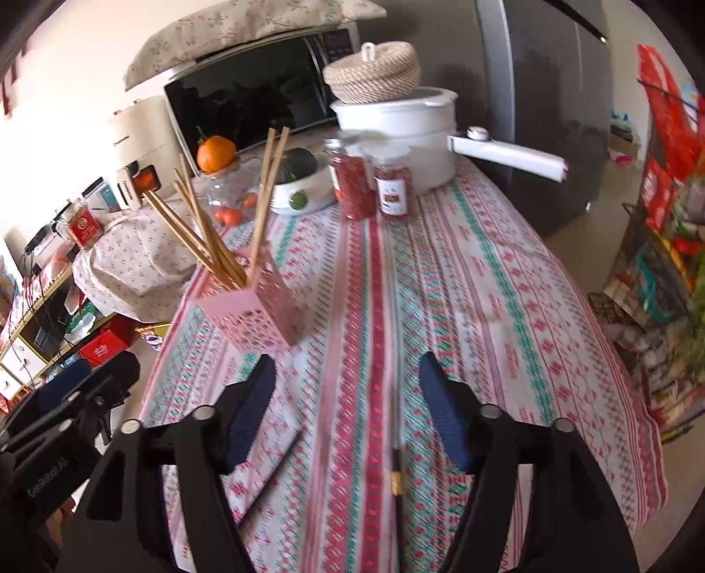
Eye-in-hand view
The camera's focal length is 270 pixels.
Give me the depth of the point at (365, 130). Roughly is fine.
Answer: around 40 cm
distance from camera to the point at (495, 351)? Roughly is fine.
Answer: around 25 cm
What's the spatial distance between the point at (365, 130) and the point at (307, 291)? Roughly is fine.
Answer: around 29 cm
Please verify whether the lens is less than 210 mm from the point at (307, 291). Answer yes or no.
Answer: no
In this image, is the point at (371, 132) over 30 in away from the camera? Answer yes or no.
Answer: no
